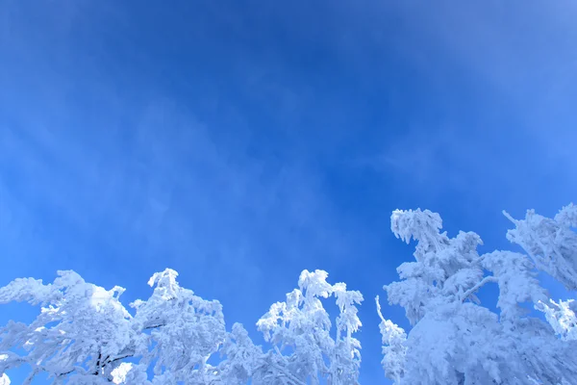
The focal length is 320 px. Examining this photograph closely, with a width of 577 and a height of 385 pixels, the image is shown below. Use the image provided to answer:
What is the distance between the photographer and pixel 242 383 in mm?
15203

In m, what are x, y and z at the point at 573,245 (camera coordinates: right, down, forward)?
(7.75, 1.45, 8.66)

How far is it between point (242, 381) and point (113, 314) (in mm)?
7085

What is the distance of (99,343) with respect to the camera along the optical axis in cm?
1204

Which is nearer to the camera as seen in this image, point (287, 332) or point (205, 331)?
point (205, 331)

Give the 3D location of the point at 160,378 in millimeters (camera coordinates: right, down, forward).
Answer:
(-4978, 7216, 12359)

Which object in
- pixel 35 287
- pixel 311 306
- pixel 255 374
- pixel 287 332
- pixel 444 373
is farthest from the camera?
pixel 311 306

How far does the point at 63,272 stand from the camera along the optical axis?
12.3m

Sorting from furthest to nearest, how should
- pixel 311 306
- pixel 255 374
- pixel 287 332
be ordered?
pixel 311 306
pixel 287 332
pixel 255 374

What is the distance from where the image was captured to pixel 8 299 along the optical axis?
11.6 metres

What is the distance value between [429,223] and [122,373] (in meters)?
15.8

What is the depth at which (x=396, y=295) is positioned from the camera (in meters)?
11.4

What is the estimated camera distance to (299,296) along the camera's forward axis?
24.1 m

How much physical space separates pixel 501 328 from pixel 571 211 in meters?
3.87

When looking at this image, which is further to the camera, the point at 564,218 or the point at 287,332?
the point at 287,332

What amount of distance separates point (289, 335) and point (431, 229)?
10.3 meters

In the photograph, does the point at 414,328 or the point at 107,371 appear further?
the point at 107,371

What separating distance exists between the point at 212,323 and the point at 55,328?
20.2 ft

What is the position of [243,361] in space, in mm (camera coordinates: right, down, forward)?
(-2120, 8001, 15109)

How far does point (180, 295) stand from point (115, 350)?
593 centimetres

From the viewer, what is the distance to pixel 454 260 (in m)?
11.9

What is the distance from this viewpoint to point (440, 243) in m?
13.8

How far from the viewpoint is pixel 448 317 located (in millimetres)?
8430
